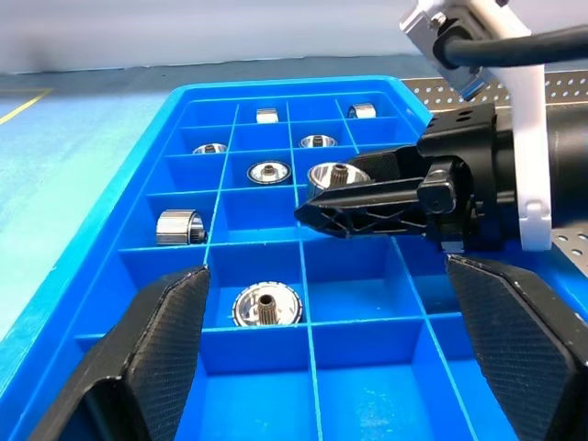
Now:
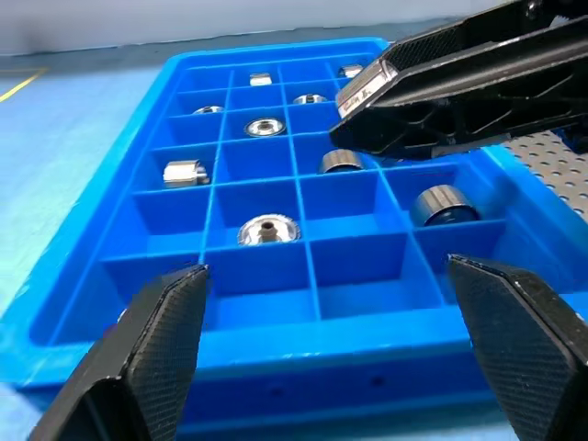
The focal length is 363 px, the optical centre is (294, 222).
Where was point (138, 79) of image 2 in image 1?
[142, 105]
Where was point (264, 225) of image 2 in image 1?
[262, 299]
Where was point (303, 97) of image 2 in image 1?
[311, 138]
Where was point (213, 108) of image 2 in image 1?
[216, 147]
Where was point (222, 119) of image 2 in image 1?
[224, 162]
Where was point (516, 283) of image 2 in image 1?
on the gripper
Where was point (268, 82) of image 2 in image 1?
[275, 119]
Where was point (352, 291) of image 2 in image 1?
[357, 377]
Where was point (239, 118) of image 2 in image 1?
[242, 161]
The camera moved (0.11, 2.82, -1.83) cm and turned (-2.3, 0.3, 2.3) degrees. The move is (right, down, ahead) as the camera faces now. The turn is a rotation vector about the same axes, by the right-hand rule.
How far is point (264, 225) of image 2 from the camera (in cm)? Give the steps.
In image 1: (262, 299)
Lens distortion: small
With the camera's turn undone = (262, 299) rotated by (2.3, -0.3, -2.3) degrees = (263, 285)
Shift in y = 285 − 225 = 60 px
Pixels from centre = 285 − 222 = 63 px
Depth = (focal length × move down − pixels from centre × move ahead) / shift = (363 × 2.82 − 63 × (-1.83)) / 60 = (1023.66 − (-115.29)) / 60 = 1138.95 / 60 = 19.0 cm
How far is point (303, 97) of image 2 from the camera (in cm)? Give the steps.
In image 1: (311, 138)
Lens distortion: small
With the camera's turn undone = (311, 138) rotated by (2.3, -0.3, -2.3) degrees = (306, 122)
Shift in y = 122 − 97 = 25 px
Pixels from centre = 122 − 222 = -100 px
Depth = (focal length × move down − pixels from centre × move ahead) / shift = (363 × 2.82 − (-100) × (-1.83)) / 25 = (1023.66 − 183) / 25 = 840.66 / 25 = 33.6 cm
